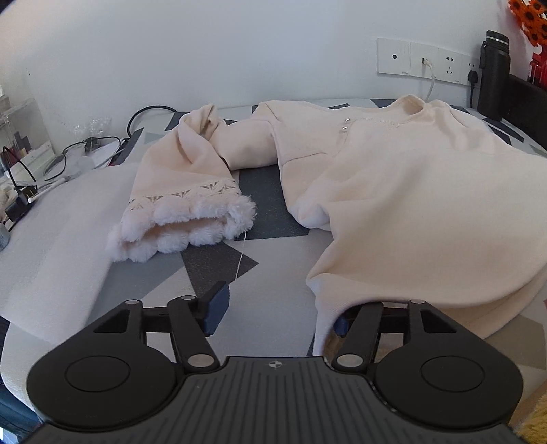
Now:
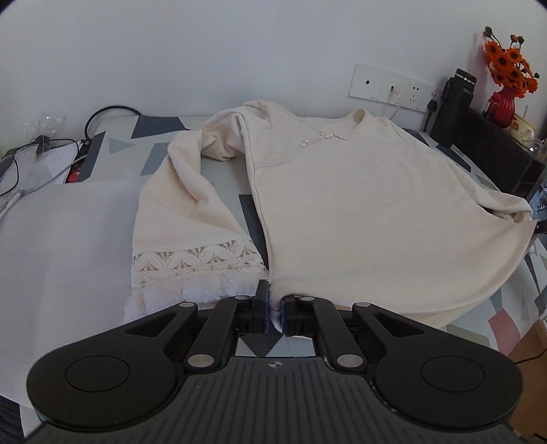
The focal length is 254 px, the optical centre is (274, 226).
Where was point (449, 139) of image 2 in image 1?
[495, 110]
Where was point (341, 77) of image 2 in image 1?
[365, 55]
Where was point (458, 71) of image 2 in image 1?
[488, 33]
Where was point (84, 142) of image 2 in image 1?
[126, 139]
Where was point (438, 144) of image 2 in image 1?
[486, 118]
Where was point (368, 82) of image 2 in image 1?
[395, 56]
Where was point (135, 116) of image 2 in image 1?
[171, 114]
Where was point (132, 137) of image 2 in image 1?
[166, 129]
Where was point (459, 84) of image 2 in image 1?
[492, 47]
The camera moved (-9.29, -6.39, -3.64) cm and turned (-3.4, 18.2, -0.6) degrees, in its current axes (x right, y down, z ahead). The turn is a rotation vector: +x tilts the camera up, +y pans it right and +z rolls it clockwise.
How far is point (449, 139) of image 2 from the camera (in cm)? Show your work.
Same point in image 1: (495, 110)
Lens distortion: too large to triangulate
Depth ≈ 59.0 cm
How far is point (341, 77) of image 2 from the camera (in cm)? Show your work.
Same point in image 1: (365, 55)
Lens distortion: too large to triangulate
Depth ≈ 49.8 cm
